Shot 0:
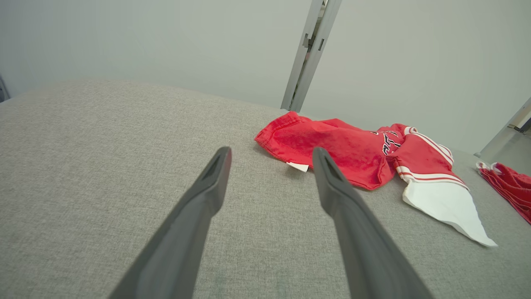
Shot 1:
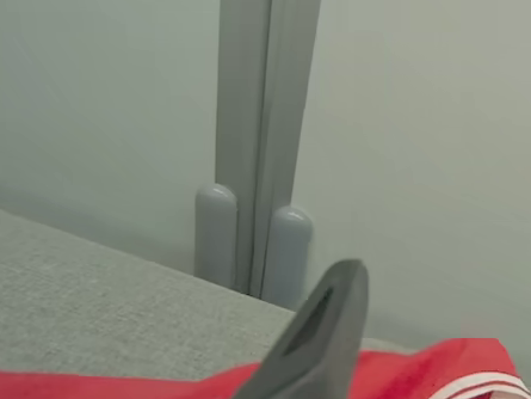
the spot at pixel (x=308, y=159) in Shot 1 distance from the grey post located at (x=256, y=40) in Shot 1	11.1cm.
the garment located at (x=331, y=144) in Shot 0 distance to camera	28.1cm.
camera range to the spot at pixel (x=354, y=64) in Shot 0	67.6cm.
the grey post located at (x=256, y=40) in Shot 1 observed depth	52.9cm.
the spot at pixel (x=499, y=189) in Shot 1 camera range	49.8cm.
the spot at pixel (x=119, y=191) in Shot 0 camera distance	19.0cm.
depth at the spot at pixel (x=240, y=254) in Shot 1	65.5cm.
